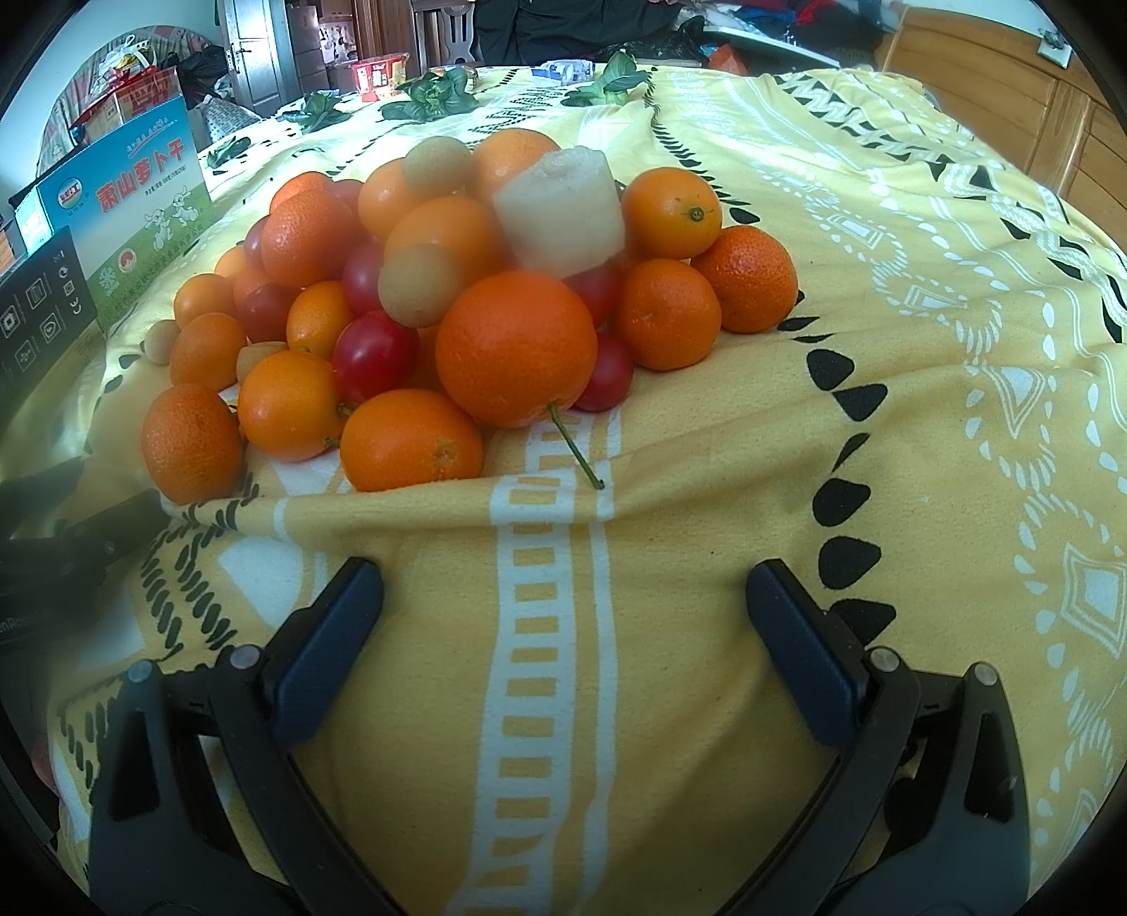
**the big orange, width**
38 mm

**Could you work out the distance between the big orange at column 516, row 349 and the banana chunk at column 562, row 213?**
40 mm

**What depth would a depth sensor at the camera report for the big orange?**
91 mm

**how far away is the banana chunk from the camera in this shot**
98 mm

